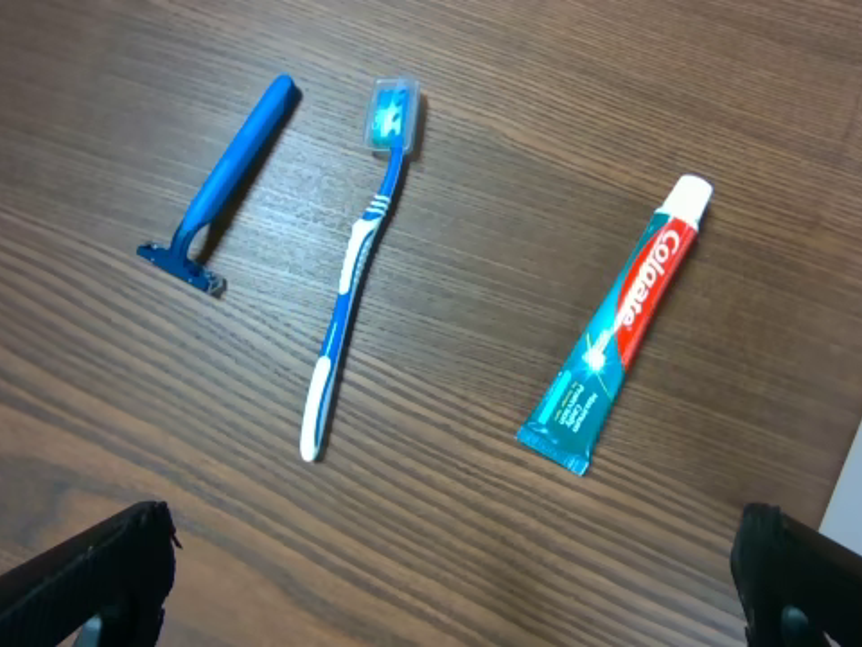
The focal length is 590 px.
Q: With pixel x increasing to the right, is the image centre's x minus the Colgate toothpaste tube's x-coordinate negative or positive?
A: negative
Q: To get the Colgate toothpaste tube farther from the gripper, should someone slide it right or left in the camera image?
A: right
